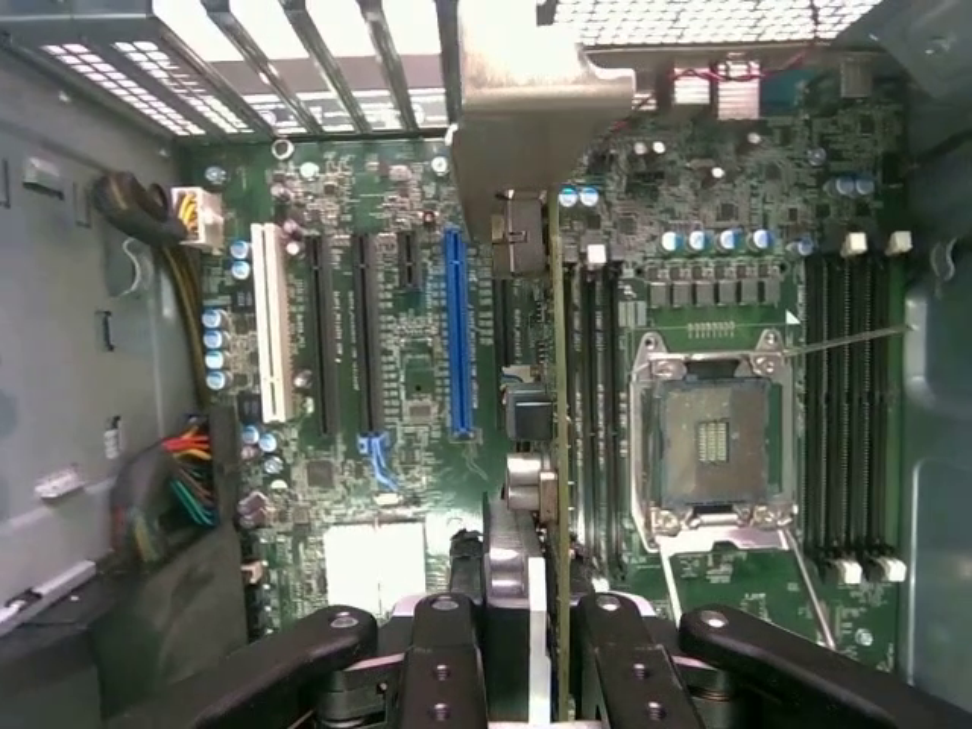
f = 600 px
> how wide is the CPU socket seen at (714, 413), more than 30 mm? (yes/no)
Yes.
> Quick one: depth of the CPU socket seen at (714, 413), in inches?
Estimated at 10.8 in.
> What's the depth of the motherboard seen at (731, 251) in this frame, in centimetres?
Its depth is about 27.1 cm.
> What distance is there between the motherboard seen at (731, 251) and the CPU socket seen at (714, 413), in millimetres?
About 75 mm.
